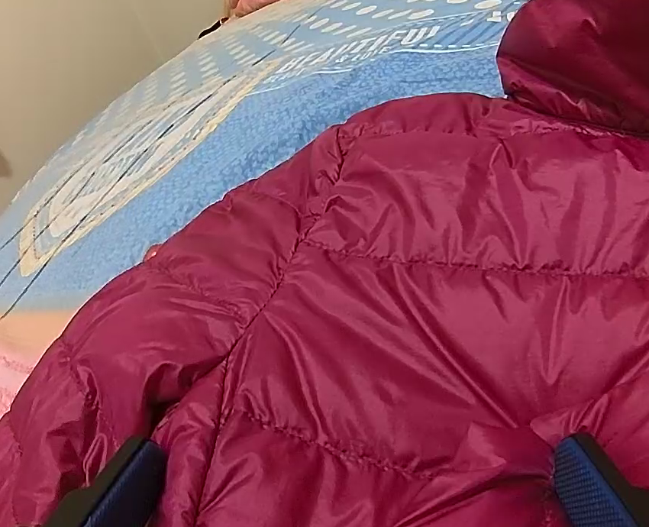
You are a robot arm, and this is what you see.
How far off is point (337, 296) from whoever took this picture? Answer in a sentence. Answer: It's about 5.1 inches away.
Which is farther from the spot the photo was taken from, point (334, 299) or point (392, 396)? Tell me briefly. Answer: Probably point (334, 299).
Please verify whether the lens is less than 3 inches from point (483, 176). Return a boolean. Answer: False
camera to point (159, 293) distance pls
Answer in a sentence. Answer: Its depth is about 5.9 inches.
